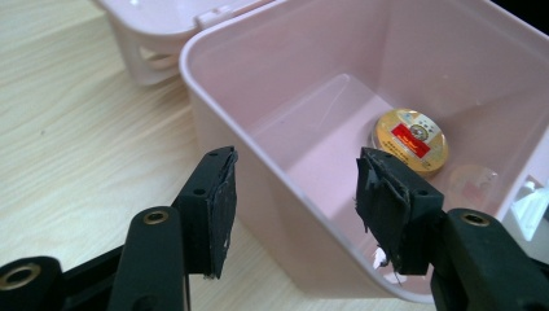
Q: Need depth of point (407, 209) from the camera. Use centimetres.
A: I'd say 7 cm.
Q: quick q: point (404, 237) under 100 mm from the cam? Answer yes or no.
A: yes
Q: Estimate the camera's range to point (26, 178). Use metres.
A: Close to 0.22 m.
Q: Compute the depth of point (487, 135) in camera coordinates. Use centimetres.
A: It's about 25 cm away.
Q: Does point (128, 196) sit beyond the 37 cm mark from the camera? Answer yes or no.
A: no
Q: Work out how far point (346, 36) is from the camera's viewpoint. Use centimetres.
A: Maybe 27 cm.
